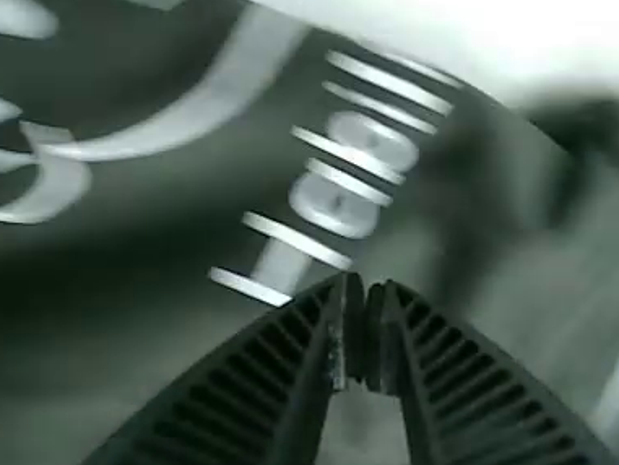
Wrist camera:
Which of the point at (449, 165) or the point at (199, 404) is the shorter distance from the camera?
In the depth comparison of the point at (449, 165) and the point at (199, 404), the closer one is the point at (199, 404).
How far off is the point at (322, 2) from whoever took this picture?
From the lens, the point at (322, 2) is about 6.2 inches away.
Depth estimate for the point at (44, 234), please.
Measured from the camera, the point at (44, 234) is 6.7 inches away.
